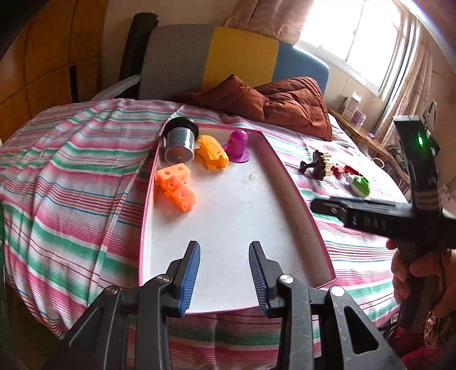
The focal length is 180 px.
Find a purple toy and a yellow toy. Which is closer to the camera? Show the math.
Purple toy: pixel (238, 146), depth ≈ 28.3 cm
Yellow toy: pixel (213, 152), depth ≈ 25.3 cm
Depths: 25.3 < 28.3
Closer: yellow toy
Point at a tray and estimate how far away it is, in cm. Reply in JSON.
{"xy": [236, 228], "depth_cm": 20.3}
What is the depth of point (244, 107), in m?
0.418
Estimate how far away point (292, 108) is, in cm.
44.5
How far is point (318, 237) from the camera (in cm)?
18.1
